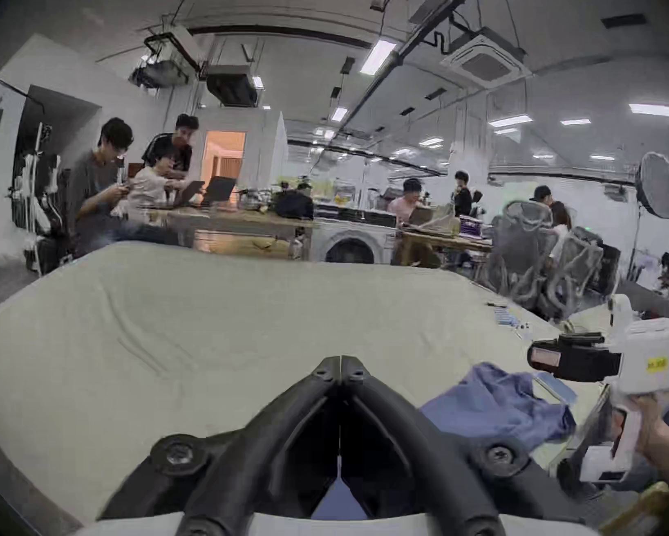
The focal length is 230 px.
**Determine whether the spot at (194, 345) is located at a distance greater than 200 mm from the camera. True or false?**
True.

**Say the depth of the spot at (459, 163). (Unit: millimeters) No need to be exact. Use a full sentence.**
From the viewpoint of this photo, the spot at (459, 163) is 5752 mm away.

**Can you tell how far the spot at (237, 167) is from the camera? (Unit: millimeters) No need to be exact. Use a full sentence.**
The spot at (237, 167) is at a depth of 5419 mm.

**Tell me whether the spot at (426, 60) is closer to the camera than the spot at (240, 344). True or false?**
False.

**What's the camera's distance to the spot at (194, 397)? (Unit: millimeters) No need to be exact. Use a full sentence.**
The camera is separated from the spot at (194, 397) by 287 mm.

**The spot at (233, 222) — depth? (Unit: millimeters) No need to be exact. Use a full sentence.**
In this image, the depth of the spot at (233, 222) is roughly 1196 mm.

**The spot at (459, 163) to the spot at (233, 222), how far? (Unit: millimeters) No need to be exact. Use a full sentence.**
In the real scene, the spot at (459, 163) and the spot at (233, 222) are separated by 6830 mm, point to point.

